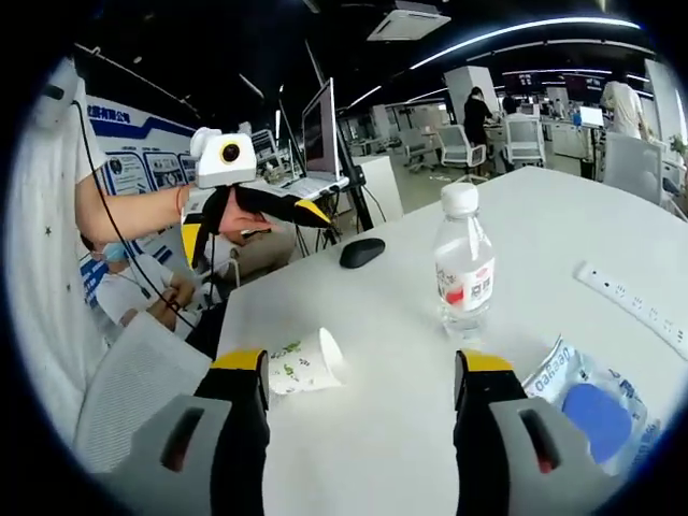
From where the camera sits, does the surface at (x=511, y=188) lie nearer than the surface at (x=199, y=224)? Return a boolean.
False
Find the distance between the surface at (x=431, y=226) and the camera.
50.2 centimeters.
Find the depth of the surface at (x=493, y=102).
382.6 centimeters.
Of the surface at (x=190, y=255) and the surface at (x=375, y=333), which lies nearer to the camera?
The surface at (x=190, y=255).
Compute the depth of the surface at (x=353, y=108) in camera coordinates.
468.9 centimeters.
